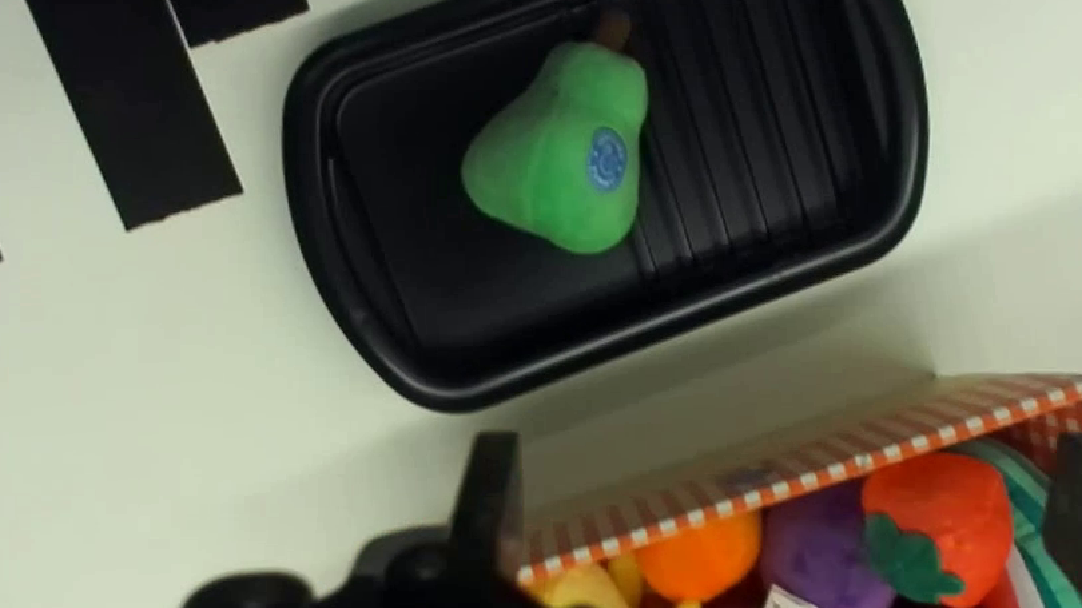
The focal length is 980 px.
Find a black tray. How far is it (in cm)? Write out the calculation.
Position in the image: (774, 46)
Opposite edges: (306, 258), (915, 46)
Size in the image = √((915 - 306)² + (258 - 46)²) = 645 px
True size ≈ 25.8 cm
Depth = focal length × true size / size in the image = 980 × 25.8 / 645 = 39.2 cm
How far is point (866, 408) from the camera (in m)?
0.441
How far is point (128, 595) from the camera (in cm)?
44.1
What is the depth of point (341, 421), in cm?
43.5
